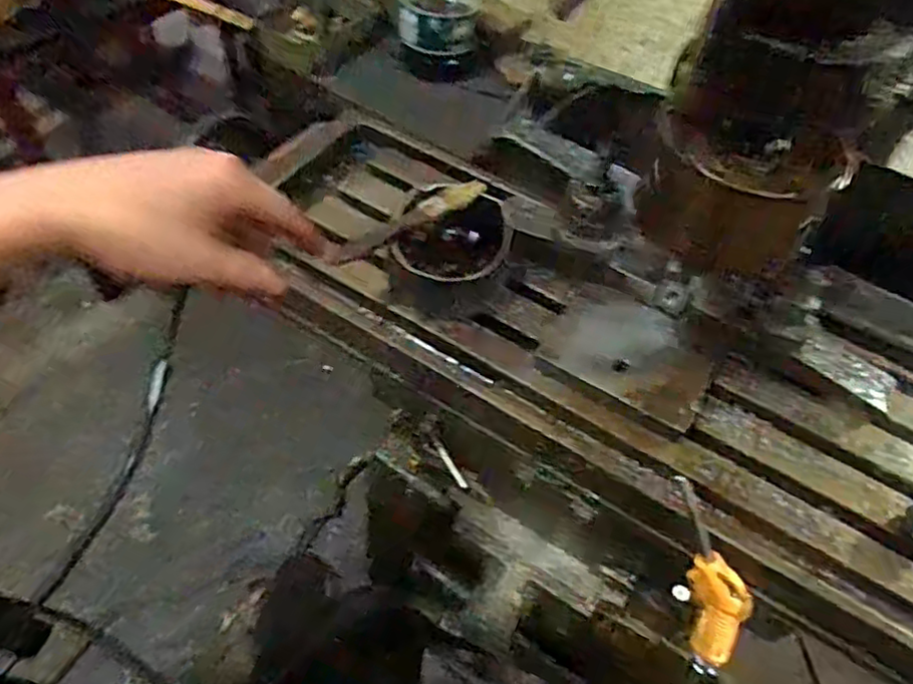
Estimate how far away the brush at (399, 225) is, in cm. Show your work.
Opposite edges: (325, 260), (484, 183)
True size parallel to the image plane ≈ 15.3 cm
Size in pixels = sqrt((484 - 325)^2 + (260 - 183)^2) = 177 px
Focal length ≈ 660 px
Depth = focal length * true size / size in pixels = 660 * 15.3 / 177 = 57.1 cm
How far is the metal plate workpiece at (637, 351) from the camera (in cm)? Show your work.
Opposite edges: (544, 325), (704, 396)
True size parallel to the image plane ≈ 14.2 cm
Size in pixels = sqrt((704 - 544)^2 + (396 - 325)^2) = 175 px
Depth = focal length * true size / size in pixels = 660 * 14.2 / 175 = 53.6 cm
